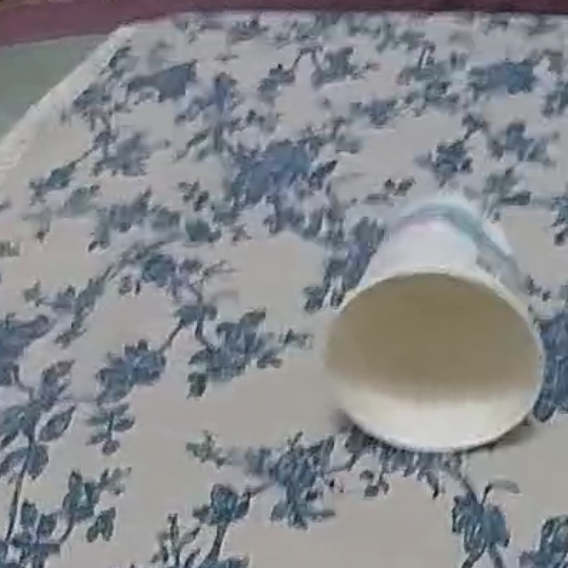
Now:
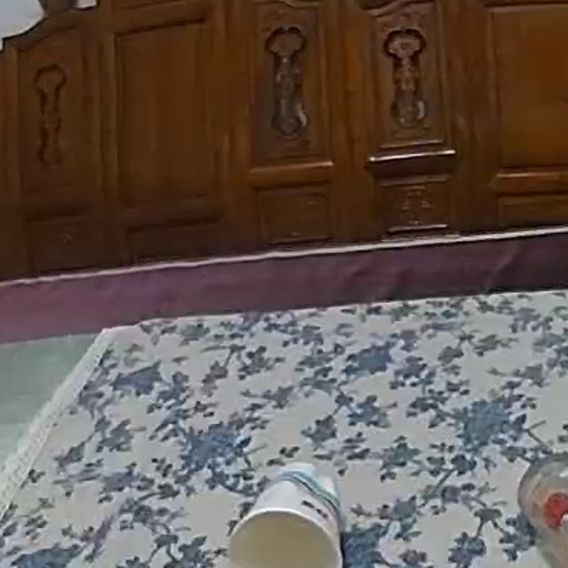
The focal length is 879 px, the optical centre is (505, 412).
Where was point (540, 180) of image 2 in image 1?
out of view
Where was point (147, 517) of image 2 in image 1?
[166, 273]
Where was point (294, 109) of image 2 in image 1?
out of view
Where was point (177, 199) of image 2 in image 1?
out of view
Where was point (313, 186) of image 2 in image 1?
out of view
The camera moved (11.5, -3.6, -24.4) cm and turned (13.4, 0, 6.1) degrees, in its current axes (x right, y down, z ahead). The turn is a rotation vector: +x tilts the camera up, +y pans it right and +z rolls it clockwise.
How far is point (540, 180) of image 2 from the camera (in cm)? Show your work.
Match in image 1: out of view, so can't triangulate
Depth by eye ~ 157.0 cm
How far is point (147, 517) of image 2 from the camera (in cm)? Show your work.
Match in image 1: (166, 273)
Lens distortion: too large to triangulate
Depth by eye ~ 62.4 cm
